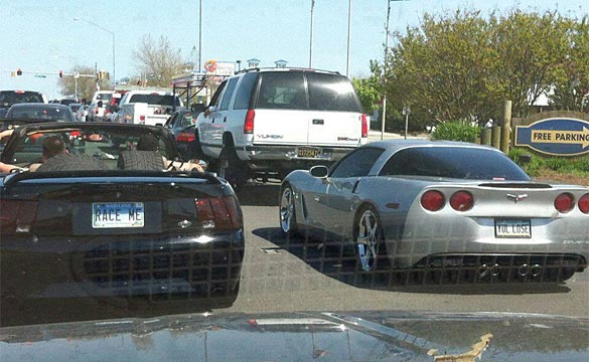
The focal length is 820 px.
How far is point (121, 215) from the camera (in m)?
5.801
